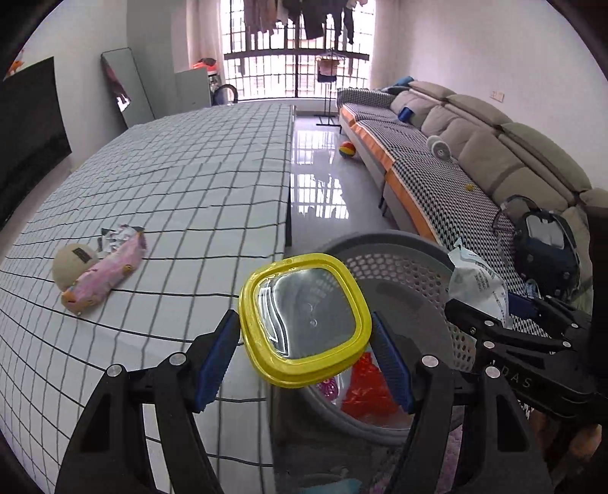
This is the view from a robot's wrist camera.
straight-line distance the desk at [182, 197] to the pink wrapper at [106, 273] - 17 centimetres
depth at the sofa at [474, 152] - 105 centimetres
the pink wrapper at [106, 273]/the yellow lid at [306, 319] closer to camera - The yellow lid
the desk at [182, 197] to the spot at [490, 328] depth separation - 22 centimetres
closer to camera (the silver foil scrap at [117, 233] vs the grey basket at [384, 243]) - The silver foil scrap
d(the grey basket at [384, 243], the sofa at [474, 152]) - 135 centimetres
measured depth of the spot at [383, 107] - 222 centimetres
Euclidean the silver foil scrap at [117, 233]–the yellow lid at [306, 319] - 27 centimetres
